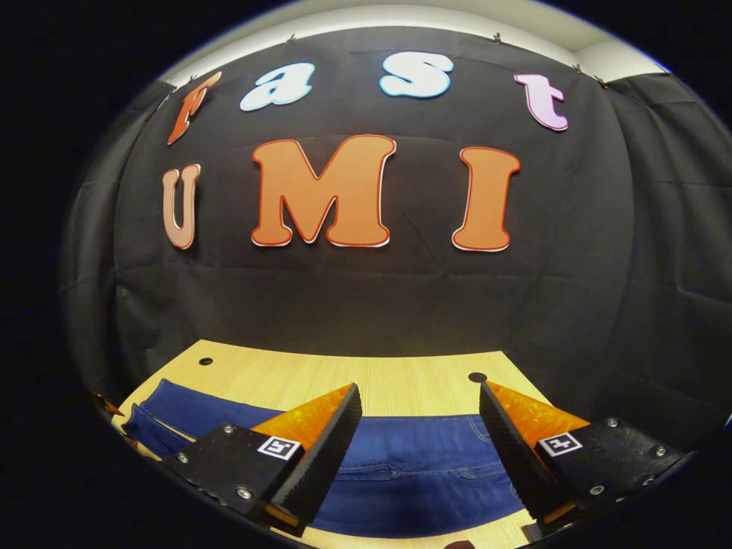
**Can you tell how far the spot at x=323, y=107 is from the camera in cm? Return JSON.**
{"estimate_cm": 48}

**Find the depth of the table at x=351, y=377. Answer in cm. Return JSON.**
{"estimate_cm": 55}

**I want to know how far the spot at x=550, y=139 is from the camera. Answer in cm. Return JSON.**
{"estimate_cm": 44}

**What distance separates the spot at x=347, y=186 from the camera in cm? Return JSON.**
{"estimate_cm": 50}

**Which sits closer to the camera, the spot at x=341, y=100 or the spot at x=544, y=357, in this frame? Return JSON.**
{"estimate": "spot at x=341, y=100"}

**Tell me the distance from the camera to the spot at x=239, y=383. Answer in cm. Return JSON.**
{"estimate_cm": 50}

